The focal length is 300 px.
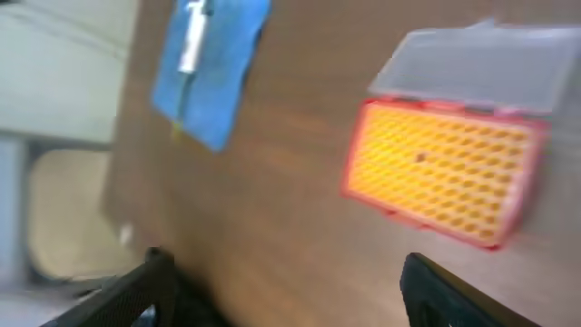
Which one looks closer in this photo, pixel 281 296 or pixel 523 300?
pixel 523 300

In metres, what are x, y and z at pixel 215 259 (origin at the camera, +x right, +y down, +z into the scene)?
(-0.115, 0.147, 0.469)

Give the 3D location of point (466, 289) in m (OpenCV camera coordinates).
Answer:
(0.043, 0.030, 0.071)

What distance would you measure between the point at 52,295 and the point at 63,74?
1.355 metres

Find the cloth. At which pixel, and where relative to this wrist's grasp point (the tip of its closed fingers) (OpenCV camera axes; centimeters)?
(218, 74), offset (-11.8, -18.4, 39.7)

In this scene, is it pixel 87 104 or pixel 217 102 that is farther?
pixel 87 104

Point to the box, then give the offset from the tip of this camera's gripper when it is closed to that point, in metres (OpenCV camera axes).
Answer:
(446,173), offset (0.111, -0.026, 0.110)

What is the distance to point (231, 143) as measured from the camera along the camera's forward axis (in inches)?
18.27

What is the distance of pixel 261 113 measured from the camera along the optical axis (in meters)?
0.423

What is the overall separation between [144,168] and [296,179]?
448mm

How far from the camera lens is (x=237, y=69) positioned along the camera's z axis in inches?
18.25

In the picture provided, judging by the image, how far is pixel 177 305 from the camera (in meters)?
0.438

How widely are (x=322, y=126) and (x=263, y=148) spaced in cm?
10.0

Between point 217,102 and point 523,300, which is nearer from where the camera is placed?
point 523,300

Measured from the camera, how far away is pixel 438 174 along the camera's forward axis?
0.212 meters

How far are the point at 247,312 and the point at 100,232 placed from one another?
1.293 metres

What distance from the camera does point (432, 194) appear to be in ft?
0.702

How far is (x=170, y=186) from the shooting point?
58.6 cm

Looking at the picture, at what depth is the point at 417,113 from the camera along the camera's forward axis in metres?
0.225
